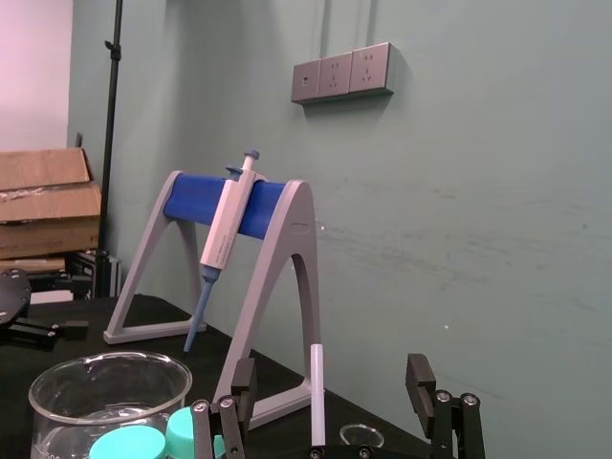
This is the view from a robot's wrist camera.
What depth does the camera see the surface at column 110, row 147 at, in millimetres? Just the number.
1064
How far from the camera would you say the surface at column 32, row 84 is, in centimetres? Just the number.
216.6
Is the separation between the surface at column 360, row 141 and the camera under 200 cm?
Yes.
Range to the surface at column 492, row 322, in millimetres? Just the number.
616
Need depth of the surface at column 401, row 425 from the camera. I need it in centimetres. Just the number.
73.0
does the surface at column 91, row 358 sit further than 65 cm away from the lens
No.
